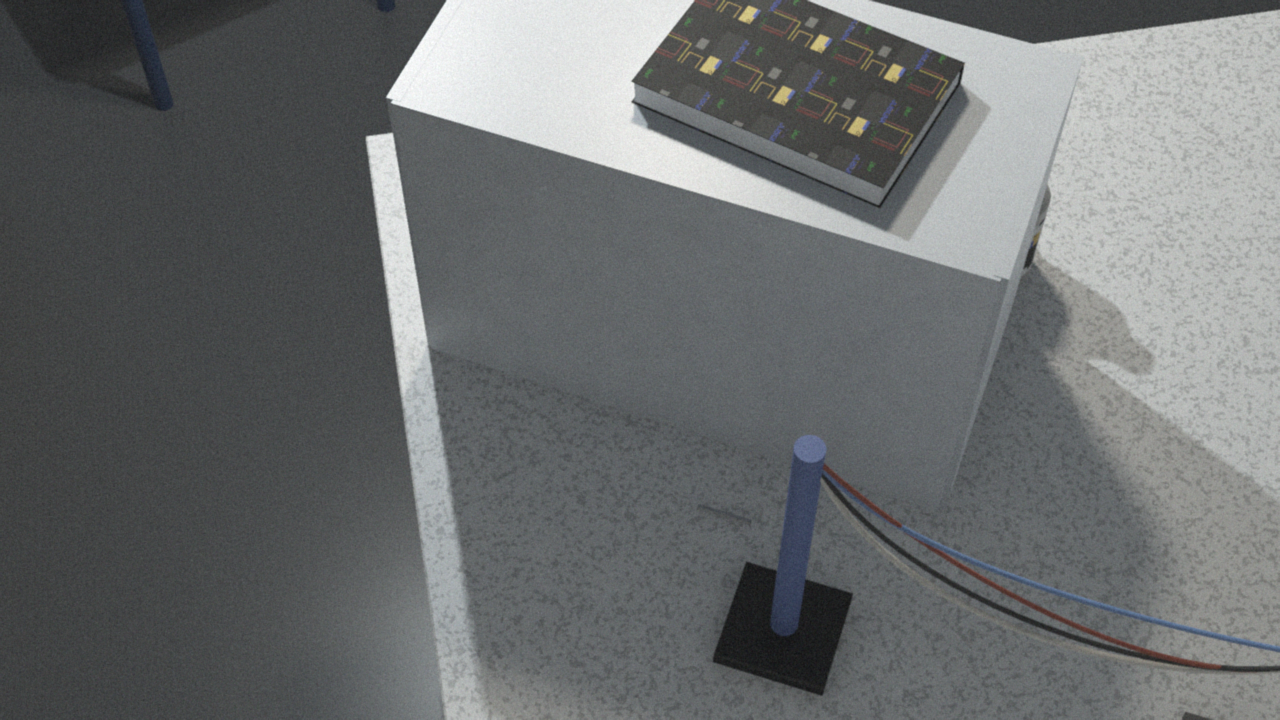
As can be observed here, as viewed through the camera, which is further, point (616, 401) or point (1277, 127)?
point (1277, 127)

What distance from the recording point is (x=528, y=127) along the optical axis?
1365 mm

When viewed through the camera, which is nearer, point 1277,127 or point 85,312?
point 1277,127

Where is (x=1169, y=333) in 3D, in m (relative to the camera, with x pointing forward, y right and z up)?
(1.659, 0.486, 0.024)

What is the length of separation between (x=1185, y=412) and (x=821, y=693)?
43.7 centimetres

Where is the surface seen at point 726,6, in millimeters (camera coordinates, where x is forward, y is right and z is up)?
(1405, 67, 275)

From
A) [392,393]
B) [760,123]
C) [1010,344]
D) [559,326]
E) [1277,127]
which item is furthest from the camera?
[392,393]

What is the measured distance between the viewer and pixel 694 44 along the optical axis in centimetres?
138.2

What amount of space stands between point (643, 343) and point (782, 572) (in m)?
0.242

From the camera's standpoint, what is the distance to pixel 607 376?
1575mm

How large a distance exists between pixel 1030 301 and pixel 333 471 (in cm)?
103.6

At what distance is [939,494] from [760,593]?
0.582ft

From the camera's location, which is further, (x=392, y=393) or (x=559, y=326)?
(x=392, y=393)

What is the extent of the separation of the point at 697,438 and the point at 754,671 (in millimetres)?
231

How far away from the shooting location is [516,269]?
1.495 metres

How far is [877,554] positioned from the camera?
1.528m

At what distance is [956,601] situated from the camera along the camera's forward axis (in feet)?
4.431

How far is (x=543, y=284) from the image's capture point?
1.498 metres

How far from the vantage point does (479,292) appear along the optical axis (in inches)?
60.78

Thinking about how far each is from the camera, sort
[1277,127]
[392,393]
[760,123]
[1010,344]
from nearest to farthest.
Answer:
1. [760,123]
2. [1010,344]
3. [1277,127]
4. [392,393]

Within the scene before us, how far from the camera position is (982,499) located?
1.559 m

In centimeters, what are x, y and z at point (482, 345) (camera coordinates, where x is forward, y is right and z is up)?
(161.1, -14.0, 1.3)

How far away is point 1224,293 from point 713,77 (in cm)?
60.6
